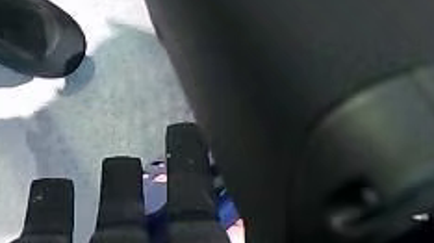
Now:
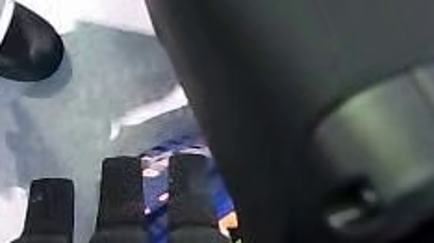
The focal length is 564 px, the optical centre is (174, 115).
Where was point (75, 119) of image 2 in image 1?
[98, 119]
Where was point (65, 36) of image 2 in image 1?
[89, 32]
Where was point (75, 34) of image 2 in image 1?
[100, 31]
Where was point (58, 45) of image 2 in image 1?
[81, 41]
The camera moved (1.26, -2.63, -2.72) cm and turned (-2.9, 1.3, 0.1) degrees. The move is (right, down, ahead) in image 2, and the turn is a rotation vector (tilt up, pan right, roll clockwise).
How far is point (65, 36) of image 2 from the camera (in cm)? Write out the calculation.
Same point in image 1: (89, 32)
Lens distortion: small
With the camera's turn undone = (89, 32) rotated by (2.9, -1.3, -0.1) degrees = (75, 2)
Shift in y = 2 - 36 = -34 px
Pixels from centre = 2 - 115 = -113 px
Depth = (focal length · move down - pixels from centre · move ahead) / shift = (564 · (-2.63) - (-113) · (-2.72)) / (-34) = (-1483.32 - 307.36) / (-34) = -1790.68 / (-34) = 52.7 cm
